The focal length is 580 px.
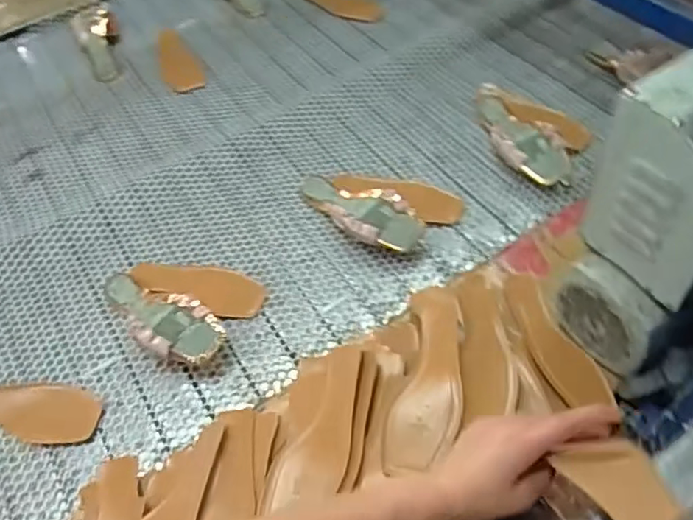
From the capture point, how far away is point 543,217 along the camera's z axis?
2.906ft

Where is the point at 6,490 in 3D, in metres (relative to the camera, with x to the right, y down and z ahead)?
(-0.427, 0.290, 0.742)

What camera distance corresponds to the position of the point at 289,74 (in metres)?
1.163

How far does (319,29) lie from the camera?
1.235 metres

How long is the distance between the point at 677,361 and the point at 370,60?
805 mm

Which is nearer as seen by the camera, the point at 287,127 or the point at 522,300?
the point at 522,300

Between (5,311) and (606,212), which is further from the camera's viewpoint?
(5,311)

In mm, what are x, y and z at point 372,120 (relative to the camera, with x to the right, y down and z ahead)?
(48, -258, 1072)

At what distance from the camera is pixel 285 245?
3.009 ft

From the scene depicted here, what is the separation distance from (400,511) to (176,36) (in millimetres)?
1174

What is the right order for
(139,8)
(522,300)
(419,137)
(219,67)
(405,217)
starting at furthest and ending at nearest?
(139,8) > (219,67) > (419,137) > (405,217) > (522,300)

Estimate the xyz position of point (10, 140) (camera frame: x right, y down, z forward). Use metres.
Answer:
(-0.638, -0.227, 1.121)

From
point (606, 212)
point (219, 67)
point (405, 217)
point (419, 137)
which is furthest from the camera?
point (219, 67)

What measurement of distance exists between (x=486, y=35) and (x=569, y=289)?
0.688 meters

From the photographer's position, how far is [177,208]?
0.989 metres

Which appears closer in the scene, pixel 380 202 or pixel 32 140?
pixel 380 202

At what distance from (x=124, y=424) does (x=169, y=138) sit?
1.776 ft

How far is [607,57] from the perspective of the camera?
1.052m

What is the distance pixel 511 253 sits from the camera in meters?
0.834

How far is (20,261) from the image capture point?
0.951 meters

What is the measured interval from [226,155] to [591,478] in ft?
2.691

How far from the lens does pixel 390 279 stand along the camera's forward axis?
859 millimetres

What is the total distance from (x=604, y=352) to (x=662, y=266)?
0.155 m
